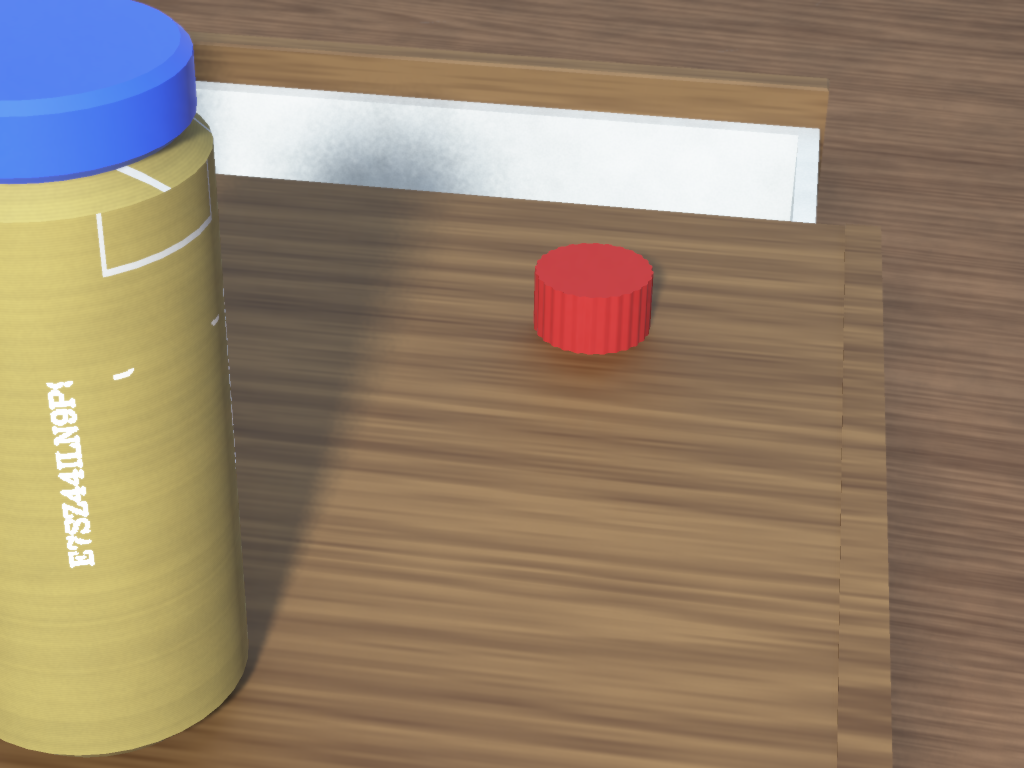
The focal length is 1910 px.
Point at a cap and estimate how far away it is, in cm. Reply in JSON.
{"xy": [593, 298], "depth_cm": 52.1}
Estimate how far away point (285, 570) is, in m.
0.443
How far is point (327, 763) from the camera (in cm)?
38.8
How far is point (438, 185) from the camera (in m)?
0.771
